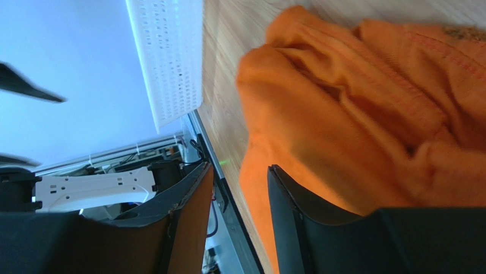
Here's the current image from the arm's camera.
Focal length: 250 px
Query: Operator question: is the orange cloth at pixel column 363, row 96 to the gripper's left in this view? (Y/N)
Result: N
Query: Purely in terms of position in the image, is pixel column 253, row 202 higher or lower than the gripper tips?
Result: lower
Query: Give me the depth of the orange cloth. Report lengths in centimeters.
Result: 11.9 cm
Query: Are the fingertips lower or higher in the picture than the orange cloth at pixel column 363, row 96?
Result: lower
